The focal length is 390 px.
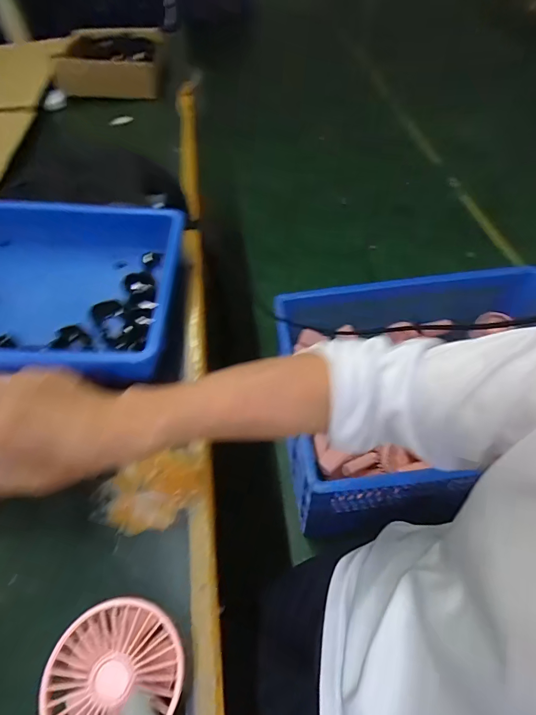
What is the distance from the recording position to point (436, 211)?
1458 mm

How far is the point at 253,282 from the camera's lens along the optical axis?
5.777 ft

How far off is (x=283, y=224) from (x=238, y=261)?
251 mm

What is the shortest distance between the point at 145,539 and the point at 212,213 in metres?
1.492

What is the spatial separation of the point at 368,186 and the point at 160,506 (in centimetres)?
166.4

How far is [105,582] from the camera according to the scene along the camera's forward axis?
12.84 inches

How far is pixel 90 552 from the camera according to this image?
0.343 m

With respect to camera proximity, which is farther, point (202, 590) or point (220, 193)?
point (220, 193)

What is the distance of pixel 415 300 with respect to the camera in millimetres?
950

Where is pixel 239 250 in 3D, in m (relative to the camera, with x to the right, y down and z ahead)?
(-0.123, -0.470, 1.711)

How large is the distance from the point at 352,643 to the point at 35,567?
0.994 ft

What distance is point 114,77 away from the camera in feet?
2.571

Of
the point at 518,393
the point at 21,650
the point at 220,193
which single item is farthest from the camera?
the point at 220,193

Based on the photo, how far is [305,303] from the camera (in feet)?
3.044

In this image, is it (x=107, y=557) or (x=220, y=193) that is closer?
(x=107, y=557)

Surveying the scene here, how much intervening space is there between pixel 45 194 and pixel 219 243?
1144mm

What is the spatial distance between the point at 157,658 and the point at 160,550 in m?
0.086

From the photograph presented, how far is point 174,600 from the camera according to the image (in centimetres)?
31.8

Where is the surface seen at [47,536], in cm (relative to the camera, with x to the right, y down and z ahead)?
(-19.9, 16.1, 35.2)

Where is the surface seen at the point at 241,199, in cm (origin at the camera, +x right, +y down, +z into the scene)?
(-11.1, -66.0, 163.2)

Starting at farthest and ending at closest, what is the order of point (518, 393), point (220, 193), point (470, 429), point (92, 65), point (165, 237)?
1. point (220, 193)
2. point (92, 65)
3. point (165, 237)
4. point (470, 429)
5. point (518, 393)

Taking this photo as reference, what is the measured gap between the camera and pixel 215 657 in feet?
0.982

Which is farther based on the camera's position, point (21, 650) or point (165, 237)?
point (165, 237)
